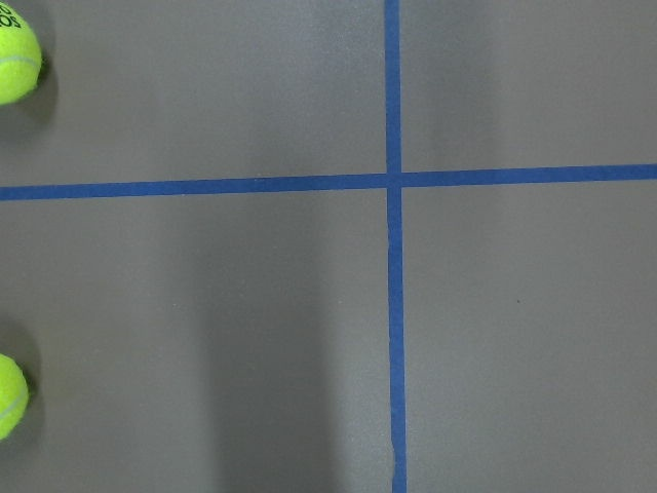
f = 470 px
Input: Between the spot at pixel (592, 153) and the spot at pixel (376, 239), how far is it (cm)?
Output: 15.3 cm
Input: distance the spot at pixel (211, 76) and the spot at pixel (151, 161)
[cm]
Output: 7.4 cm
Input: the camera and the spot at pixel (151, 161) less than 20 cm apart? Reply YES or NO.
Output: NO
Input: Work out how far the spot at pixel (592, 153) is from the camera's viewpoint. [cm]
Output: 31.2 cm
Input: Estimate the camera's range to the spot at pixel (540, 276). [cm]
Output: 31.8 cm
